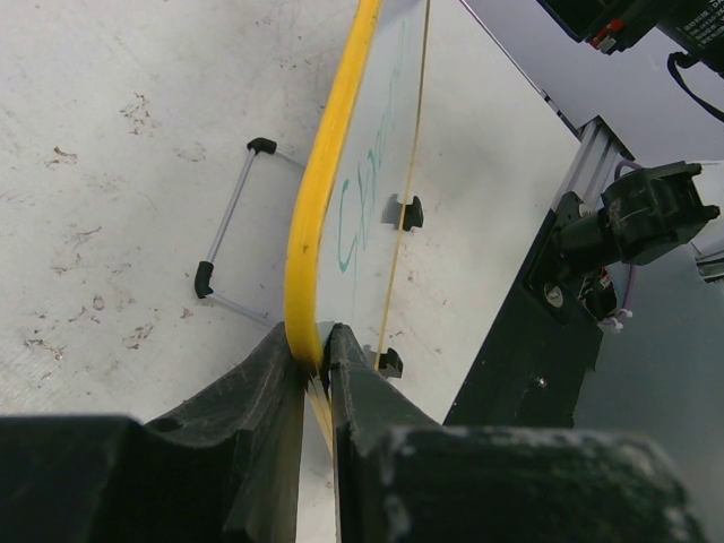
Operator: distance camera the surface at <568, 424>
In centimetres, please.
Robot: 50.8 cm.
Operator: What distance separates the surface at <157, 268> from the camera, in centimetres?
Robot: 33.1 cm.
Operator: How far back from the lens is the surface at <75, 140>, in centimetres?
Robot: 32.9 cm.
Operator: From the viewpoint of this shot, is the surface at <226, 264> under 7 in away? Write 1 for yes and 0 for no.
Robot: 0
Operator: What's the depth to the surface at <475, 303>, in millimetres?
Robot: 496 mm.
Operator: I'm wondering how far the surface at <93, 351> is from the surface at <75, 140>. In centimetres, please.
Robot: 15.0 cm.
